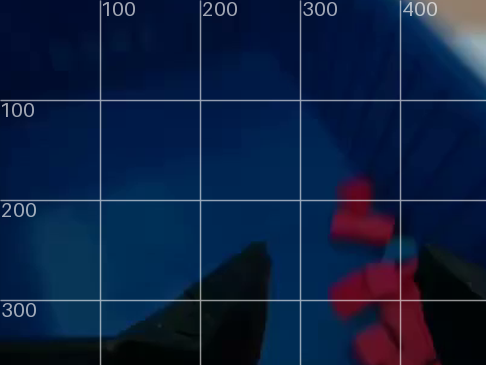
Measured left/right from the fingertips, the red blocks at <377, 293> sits 61 millimeters right.
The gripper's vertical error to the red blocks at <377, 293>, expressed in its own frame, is 162 millimeters down.
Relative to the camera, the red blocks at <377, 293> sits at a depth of 366 millimeters.
